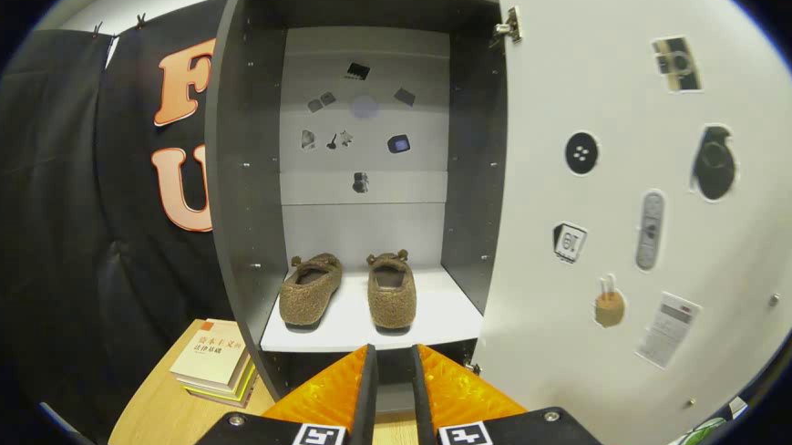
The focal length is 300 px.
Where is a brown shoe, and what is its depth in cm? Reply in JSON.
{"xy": [389, 273], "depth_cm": 46.9}
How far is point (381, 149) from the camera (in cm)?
57.8
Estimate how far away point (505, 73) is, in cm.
31.6
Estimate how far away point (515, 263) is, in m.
0.316
